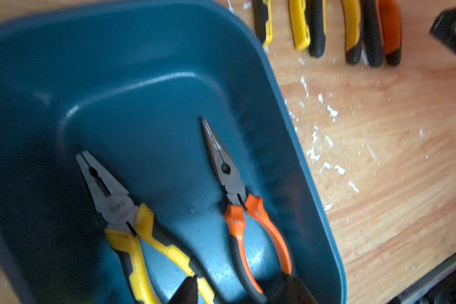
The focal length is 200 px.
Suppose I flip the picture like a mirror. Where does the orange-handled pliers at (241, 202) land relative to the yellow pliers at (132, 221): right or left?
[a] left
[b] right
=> [a]
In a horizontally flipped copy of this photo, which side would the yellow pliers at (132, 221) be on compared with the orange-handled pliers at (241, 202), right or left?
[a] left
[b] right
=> [b]
